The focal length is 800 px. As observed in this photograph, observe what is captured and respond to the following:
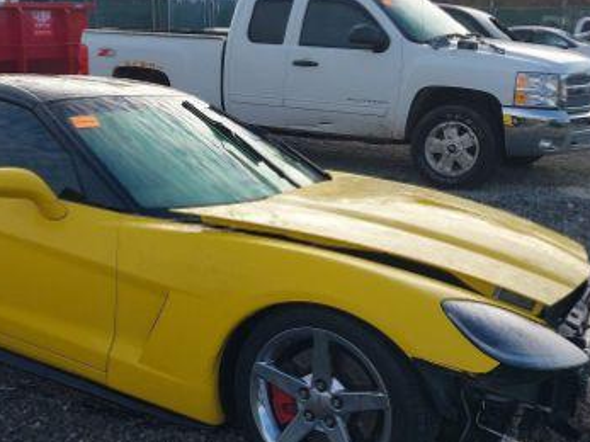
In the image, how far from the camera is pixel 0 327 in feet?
10.4

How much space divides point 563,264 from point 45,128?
7.20ft

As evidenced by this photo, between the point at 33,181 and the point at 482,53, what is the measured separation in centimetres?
616

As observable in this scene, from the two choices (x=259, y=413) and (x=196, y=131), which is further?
(x=196, y=131)

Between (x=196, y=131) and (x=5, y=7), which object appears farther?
(x=5, y=7)

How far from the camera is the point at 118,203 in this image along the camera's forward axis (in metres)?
3.02

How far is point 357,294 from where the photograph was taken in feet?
8.52

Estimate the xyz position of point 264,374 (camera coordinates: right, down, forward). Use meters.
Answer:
(-0.11, 0.54, 2.77)

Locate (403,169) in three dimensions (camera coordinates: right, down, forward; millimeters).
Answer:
(1227, -591, 9334)

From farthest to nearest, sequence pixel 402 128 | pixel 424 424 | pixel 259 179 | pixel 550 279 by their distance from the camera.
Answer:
pixel 402 128 > pixel 259 179 > pixel 550 279 > pixel 424 424

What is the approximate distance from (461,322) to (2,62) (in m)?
9.46

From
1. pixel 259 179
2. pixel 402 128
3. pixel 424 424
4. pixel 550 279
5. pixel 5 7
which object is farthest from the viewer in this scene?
pixel 5 7

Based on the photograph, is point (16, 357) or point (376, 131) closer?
point (16, 357)

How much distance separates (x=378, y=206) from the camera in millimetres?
3498

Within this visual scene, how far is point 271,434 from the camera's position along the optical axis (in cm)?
286

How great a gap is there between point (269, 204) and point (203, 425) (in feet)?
3.05

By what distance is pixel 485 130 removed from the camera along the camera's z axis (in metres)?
8.10

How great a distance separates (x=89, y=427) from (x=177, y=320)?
76 cm

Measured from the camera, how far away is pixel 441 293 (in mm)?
2600

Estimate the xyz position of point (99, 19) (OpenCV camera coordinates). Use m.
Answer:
(-5.69, -5.87, 22.79)

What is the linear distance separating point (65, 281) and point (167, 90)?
1.40m

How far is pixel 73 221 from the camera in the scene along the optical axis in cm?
300

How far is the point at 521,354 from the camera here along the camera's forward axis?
250 cm
